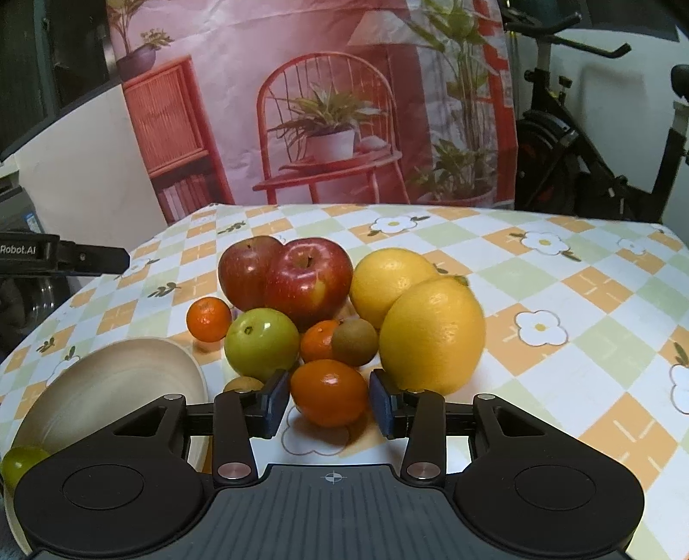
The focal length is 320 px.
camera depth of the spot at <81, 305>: 37.6 cm
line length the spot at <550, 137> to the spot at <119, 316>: 129.4 cm
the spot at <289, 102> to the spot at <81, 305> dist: 69.7 cm
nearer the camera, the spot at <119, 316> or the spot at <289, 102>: The spot at <119, 316>
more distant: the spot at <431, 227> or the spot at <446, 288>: The spot at <431, 227>
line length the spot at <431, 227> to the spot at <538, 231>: 12.5 cm
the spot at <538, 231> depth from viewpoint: 29.4 cm
